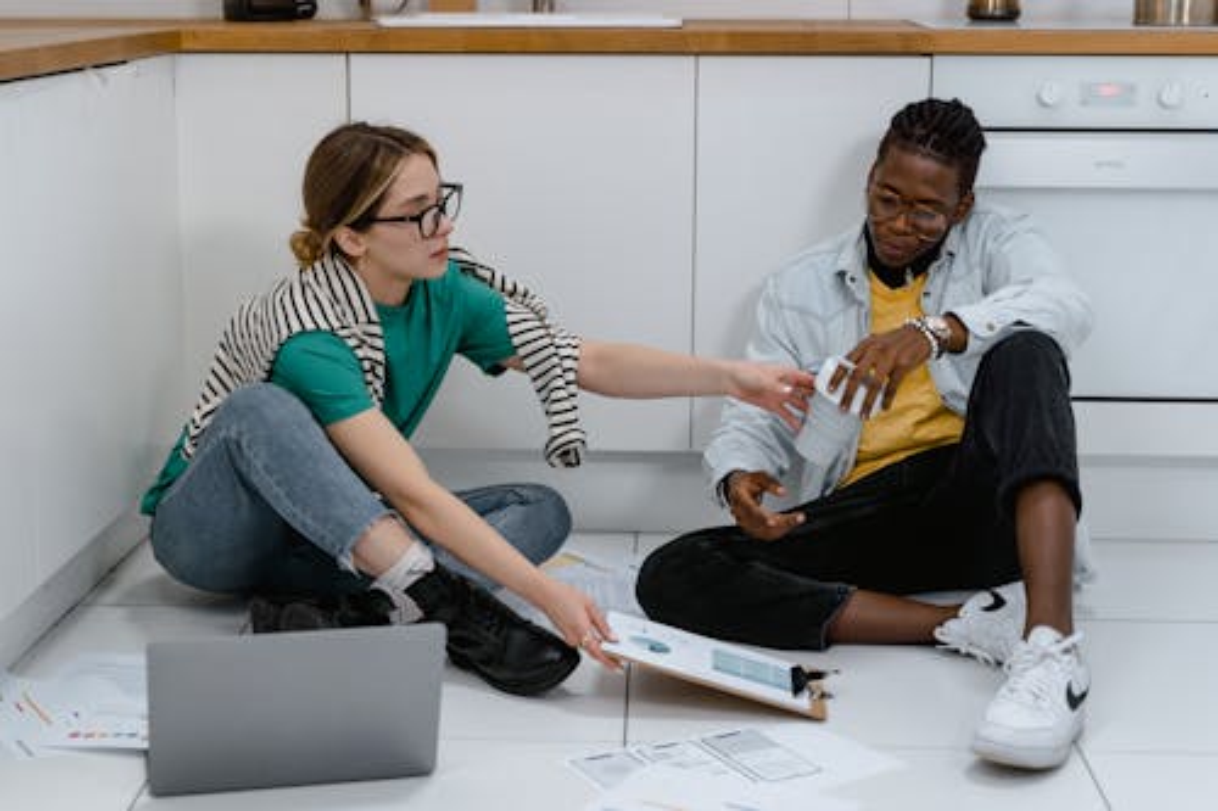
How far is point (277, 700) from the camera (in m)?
2.346
